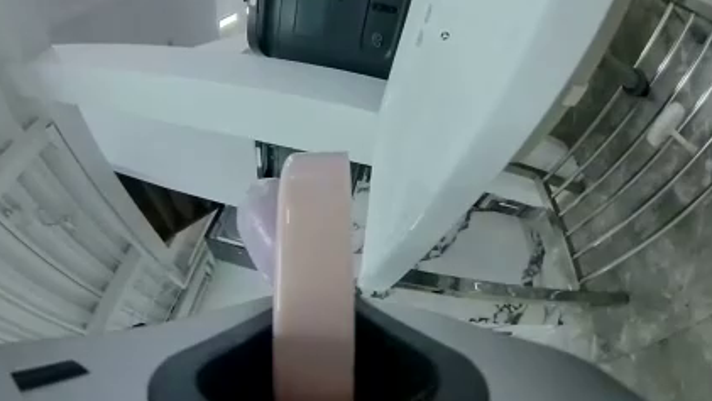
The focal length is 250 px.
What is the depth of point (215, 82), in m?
0.757
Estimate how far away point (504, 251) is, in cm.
83.7
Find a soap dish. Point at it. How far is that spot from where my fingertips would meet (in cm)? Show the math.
Where the fingertips would meet: pixel (311, 296), depth: about 10.7 cm
Soap dish: pixel (312, 269), depth: about 8.2 cm
Ahead = object depth - fingertip depth = 8.2 - 10.7 = -2.5 cm
Right of the fingertips: about 0.2 cm
Down from the fingertips: about -2.2 cm
Distance = sqrt(ahead^2 + right^2 + down^2) = sqrt((-2.5)^2 + 0.2^2 + (-2.2)^2) = 3.3 cm
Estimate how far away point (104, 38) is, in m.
2.889
